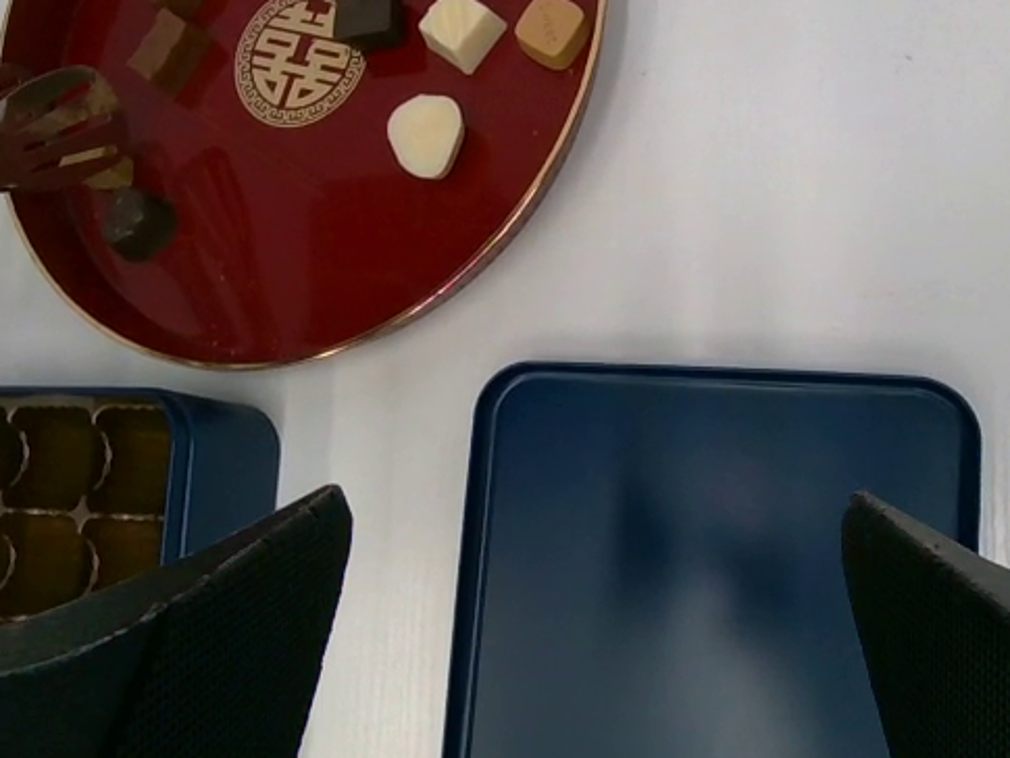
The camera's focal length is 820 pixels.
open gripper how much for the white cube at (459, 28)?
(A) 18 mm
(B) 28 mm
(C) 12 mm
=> (B) 28 mm
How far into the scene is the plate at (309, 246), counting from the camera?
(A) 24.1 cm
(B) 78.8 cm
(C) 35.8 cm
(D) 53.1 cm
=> (C) 35.8 cm
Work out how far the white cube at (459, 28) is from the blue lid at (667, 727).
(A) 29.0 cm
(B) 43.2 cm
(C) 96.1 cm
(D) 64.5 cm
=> (A) 29.0 cm
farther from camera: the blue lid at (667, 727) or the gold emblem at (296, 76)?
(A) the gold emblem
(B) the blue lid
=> (A) the gold emblem
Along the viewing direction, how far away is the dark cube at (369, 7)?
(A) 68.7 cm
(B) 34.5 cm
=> (B) 34.5 cm
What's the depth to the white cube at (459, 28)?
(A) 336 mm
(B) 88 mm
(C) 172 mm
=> (A) 336 mm
